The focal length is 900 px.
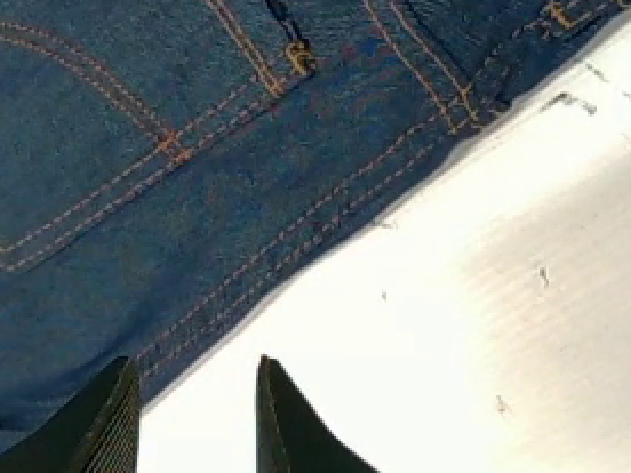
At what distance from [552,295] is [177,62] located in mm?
138

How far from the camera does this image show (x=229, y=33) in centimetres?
26.6

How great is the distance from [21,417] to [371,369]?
0.13 meters

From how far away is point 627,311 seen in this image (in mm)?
287

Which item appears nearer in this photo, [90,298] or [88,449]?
[88,449]

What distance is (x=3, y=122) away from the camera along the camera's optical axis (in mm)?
290

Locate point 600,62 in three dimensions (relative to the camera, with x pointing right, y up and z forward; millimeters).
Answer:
(79, 49, 262)

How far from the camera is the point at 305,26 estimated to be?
0.26 meters

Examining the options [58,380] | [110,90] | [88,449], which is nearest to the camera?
[88,449]

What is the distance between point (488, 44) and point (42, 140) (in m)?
0.14

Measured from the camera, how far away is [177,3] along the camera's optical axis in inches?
10.47

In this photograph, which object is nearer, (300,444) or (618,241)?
(300,444)

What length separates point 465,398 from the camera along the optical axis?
30.9 cm

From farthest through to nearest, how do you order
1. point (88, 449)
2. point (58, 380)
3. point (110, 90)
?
point (58, 380)
point (110, 90)
point (88, 449)

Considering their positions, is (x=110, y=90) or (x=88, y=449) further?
(x=110, y=90)

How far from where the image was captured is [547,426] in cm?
30.7

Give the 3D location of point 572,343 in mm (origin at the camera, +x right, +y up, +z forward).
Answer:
(82, -35, 294)

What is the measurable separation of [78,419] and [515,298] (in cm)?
20.5

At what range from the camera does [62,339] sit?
31.3 centimetres

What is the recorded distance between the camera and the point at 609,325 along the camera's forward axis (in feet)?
0.95

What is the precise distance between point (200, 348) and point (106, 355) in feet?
0.11

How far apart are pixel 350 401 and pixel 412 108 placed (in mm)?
110

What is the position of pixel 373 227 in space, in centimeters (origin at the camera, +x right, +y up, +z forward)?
(1.8, 0.3, 29.2)
